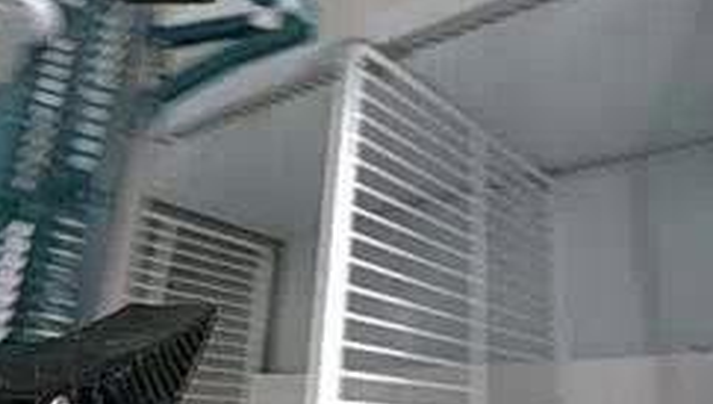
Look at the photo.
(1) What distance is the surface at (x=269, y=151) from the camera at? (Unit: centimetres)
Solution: 65.6
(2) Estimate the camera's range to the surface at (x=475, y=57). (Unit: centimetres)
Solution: 47.1
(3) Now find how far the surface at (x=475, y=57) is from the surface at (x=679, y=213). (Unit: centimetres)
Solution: 28.5
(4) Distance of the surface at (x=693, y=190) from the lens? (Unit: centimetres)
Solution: 59.0
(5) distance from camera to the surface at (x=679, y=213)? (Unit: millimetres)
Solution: 596
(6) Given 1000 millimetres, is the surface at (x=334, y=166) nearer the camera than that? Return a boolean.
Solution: True
